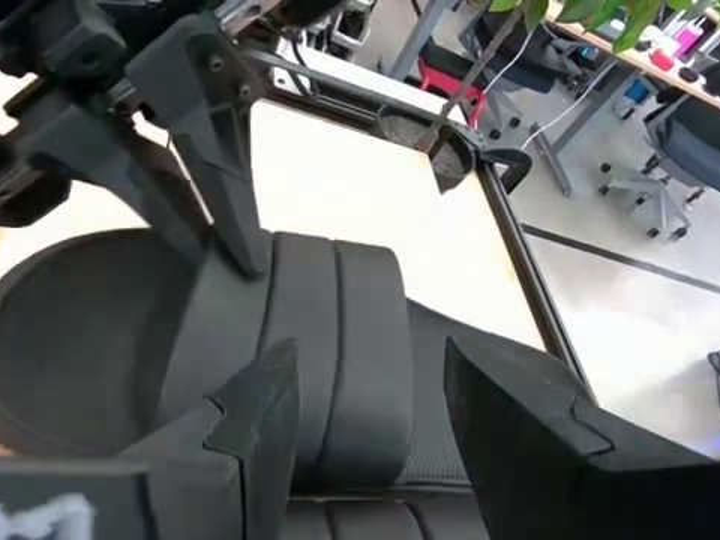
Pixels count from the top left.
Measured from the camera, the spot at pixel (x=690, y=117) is 273 cm away.
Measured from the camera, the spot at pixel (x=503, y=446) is 8 cm away.
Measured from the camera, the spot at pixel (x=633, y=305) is 236 cm away.
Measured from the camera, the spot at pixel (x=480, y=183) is 72 cm away.
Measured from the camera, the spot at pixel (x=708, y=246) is 316 cm away.
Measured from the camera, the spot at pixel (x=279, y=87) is 60 cm away.
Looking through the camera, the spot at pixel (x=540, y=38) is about 270 cm away.
